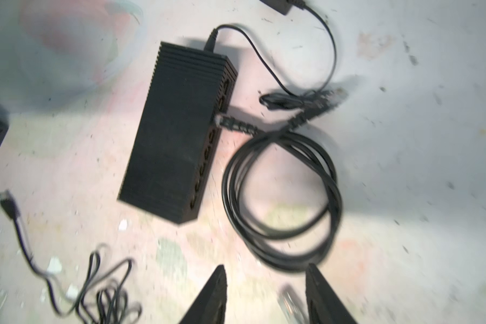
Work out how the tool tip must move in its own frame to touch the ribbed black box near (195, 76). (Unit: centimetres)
5.8 left; 8.4 up; 11.7 forward
